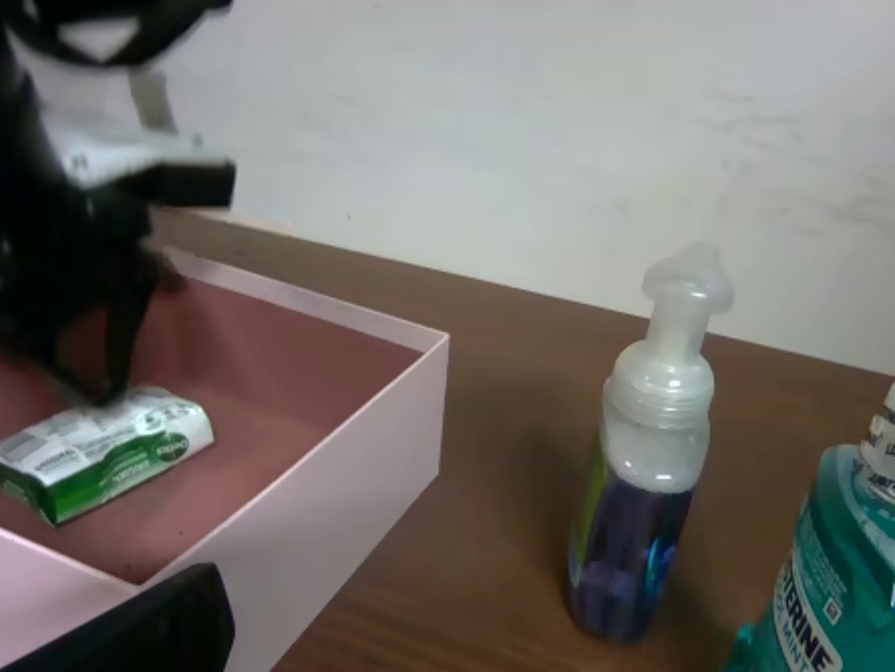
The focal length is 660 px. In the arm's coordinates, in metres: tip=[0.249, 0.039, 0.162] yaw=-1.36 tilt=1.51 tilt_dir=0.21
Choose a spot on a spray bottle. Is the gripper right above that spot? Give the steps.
Spray bottle: pixel (654, 483)
Going straight down, the gripper lands: below the image
Offset right in the image ≈ 0.053 m
Offset up in the image ≈ 0.133 m
Image right, in the arm's axes = (cos(yaw), sin(yaw)) = (cos(-1.36), sin(-1.36)) = (0.209, -0.978)
Image up, in the arm's axes = (-sin(yaw), cos(yaw)) = (0.978, 0.209)
Move = offset right · image right + offset up · image up = 0.053 · (0.209, -0.978) + 0.133 · (0.978, 0.209) = (0.141, -0.024) m
Target = tip + move = (0.249, 0.039) + (0.141, -0.024) = (0.390, 0.015) m
Distance to move = √(0.141² + (-0.024)²) = 0.143 m
Lined up (within 0.02 m)? 0.143 ≥ 0.02, so no
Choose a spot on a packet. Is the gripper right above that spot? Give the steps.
Packet: pixel (97, 453)
Going straight down, the gripper lands: below the image
Offset right in the image ≈ -0.198 m
Offset up in the image ≈ 0.183 m
Image right, in the arm's axes = (cos(yaw), sin(yaw)) = (cos(-1.36), sin(-1.36)) = (0.209, -0.978)
Image up, in the arm's axes = (-sin(yaw), cos(yaw)) = (0.978, 0.209)
Move = offset right · image right + offset up · image up = -0.198 · (0.209, -0.978) + 0.183 · (0.978, 0.209) = (0.138, 0.232) m
Target = tip + move = (0.249, 0.039) + (0.138, 0.232) = (0.387, 0.271) m
Distance to move = √(0.138² + 0.232²) = 0.270 m
Lined up (within 0.02 m)? 0.270 ≥ 0.02, so no
